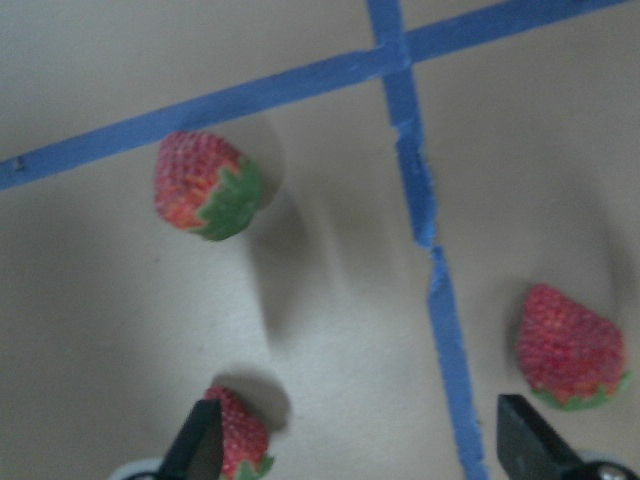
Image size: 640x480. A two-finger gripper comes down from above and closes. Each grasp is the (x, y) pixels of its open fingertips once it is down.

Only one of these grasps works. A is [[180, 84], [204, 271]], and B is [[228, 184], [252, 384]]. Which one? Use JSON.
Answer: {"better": "A", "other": "finger_hits_object"}

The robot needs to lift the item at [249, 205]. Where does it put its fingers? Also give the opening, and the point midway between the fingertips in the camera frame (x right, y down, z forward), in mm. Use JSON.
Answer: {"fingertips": [[187, 89], [245, 262]], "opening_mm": 59, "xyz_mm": [-34, -21, 153]}

